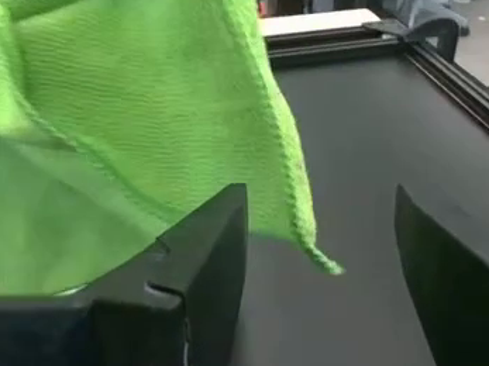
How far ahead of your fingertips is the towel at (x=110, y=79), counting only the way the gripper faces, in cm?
3.9 cm.
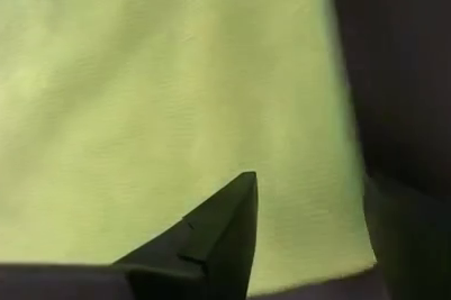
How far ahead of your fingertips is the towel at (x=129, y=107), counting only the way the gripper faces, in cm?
4.7 cm.
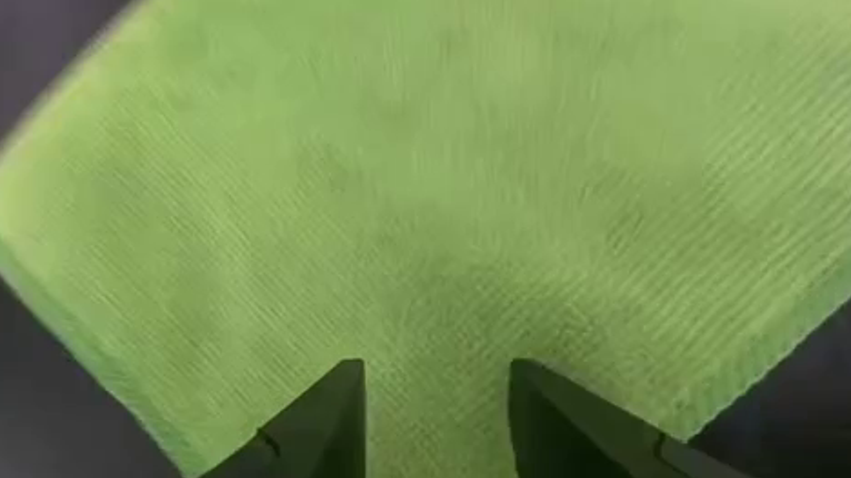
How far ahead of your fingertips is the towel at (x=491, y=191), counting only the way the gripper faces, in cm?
4.1 cm.
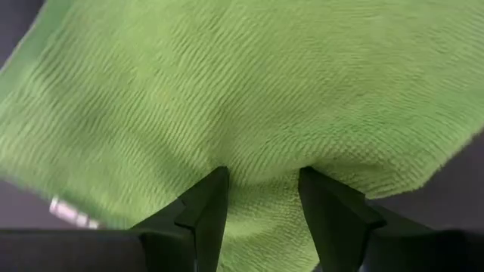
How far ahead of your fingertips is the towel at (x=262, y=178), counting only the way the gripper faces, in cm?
0.7 cm.
